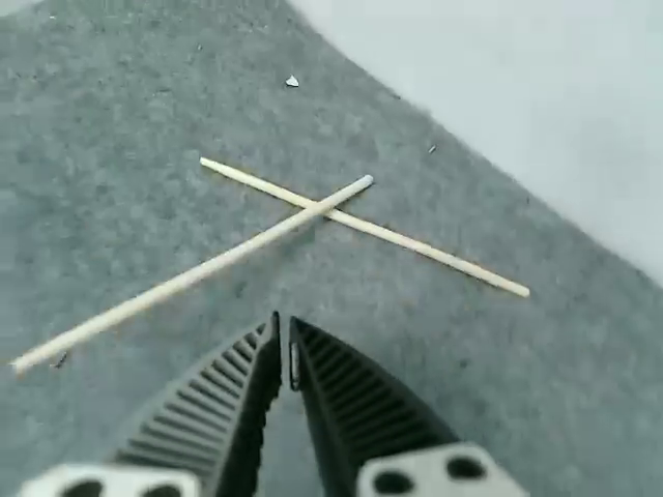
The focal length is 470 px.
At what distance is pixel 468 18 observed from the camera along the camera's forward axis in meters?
0.23

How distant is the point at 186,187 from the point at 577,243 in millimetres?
215

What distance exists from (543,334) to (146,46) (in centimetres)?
27.2

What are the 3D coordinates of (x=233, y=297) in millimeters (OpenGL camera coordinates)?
(-45, -22, -217)

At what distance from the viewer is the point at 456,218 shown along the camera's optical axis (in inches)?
9.94

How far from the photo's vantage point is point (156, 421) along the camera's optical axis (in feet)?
0.28

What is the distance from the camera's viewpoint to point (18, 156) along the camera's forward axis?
0.769 feet

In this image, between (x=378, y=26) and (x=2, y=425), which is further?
(x=378, y=26)

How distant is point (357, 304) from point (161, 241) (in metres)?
0.10

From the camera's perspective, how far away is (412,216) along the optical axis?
24.8cm

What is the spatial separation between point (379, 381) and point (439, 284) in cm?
14.0

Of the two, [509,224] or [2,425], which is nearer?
[2,425]

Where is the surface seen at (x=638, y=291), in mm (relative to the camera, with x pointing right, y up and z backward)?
(169, -23, -257)

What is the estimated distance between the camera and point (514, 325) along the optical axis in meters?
0.23

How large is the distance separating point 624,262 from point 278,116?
0.21 meters

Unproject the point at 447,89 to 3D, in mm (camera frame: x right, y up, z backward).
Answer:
(65, 89, -261)

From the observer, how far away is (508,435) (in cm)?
20.5

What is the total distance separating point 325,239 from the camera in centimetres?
23.7

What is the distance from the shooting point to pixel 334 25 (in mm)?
287

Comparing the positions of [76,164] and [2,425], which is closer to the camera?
[2,425]

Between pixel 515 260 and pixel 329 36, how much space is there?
177 millimetres
